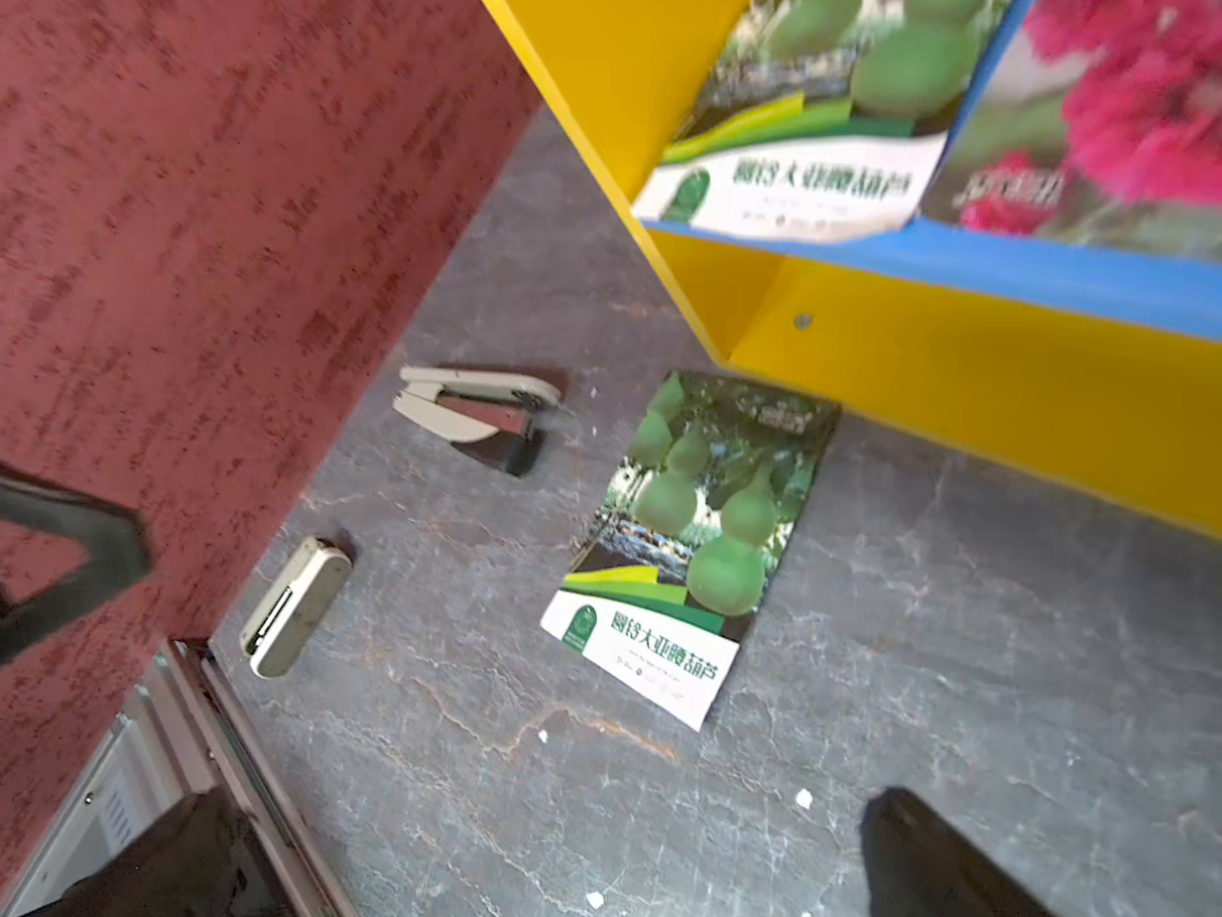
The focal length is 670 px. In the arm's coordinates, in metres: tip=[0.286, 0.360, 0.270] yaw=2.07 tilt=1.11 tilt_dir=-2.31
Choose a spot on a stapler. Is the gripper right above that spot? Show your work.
Stapler: pixel (482, 413)
Going straight down, the gripper lands at: (875, 869)
Gap right in the picture ≈ -0.195 m
Gap up in the picture ≈ 0.268 m
Picture right, in the arm's axes = (cos(yaw), sin(yaw)) = (cos(2.07), sin(2.07)) = (-0.479, 0.878)
Picture up, in the arm's axes = (-sin(yaw), cos(yaw)) = (-0.878, -0.479)
Move = gap right * picture right + gap up * picture up = -0.195 * (-0.479, 0.878) + 0.268 * (-0.878, -0.479) = (-0.142, -0.300) m
Goal = tip + move = (0.286, 0.360) + (-0.142, -0.300) = (0.144, 0.060) m
Distance to move = sqrt((-0.142)^2 + (-0.300)^2) = 0.332 m
Lined up (within 0.02 m)? 0.332 >= 0.02, so no
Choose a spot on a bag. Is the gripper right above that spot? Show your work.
Bag: pixel (698, 541)
Going straight down, the gripper lands at: (875, 869)
Gap right in the picture ≈ -0.056 m
Gap up in the picture ≈ 0.150 m
Picture right, in the arm's axes = (cos(yaw), sin(yaw)) = (cos(2.07), sin(2.07)) = (-0.479, 0.878)
Picture up, in the arm's axes = (-sin(yaw), cos(yaw)) = (-0.878, -0.479)
Move = gap right * picture right + gap up * picture up = -0.056 * (-0.479, 0.878) + 0.150 * (-0.878, -0.479) = (-0.105, -0.121) m
Goal = tip + move = (0.286, 0.360) + (-0.105, -0.121) = (0.181, 0.239) m
Distance to move = sqrt((-0.105)^2 + (-0.121)^2) = 0.160 m
Lined up (within 0.02 m)? 0.160 >= 0.02, so no
